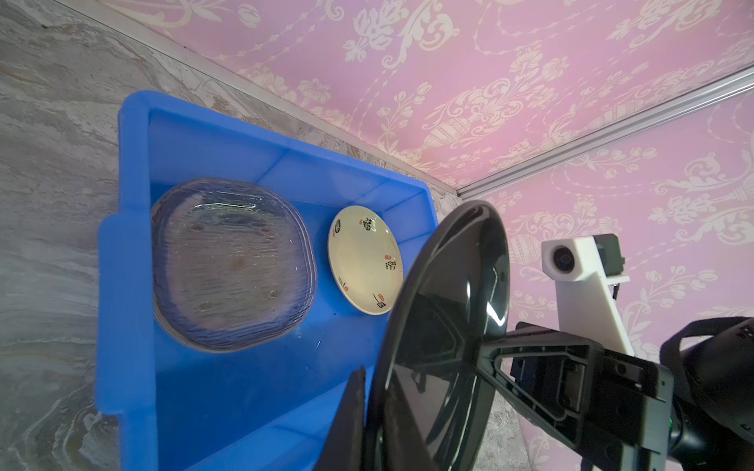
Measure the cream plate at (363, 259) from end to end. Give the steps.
Physical size ≈ 15.1 cm
Edge pixels: (348, 206), (382, 314)
Size in pixels = √((382 - 348)² + (314 - 206)²) = 113 px
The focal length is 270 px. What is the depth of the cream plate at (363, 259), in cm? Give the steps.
Distance = focal length · physical size / size in pixels = 270 · 15.1 / 113 = 36.1 cm
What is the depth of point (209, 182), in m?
0.232
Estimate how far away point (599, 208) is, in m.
0.649
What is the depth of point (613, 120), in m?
0.618
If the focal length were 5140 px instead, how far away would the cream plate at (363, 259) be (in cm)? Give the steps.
Distance = focal length · physical size / size in pixels = 5140 · 15.1 / 113 = 686.8 cm
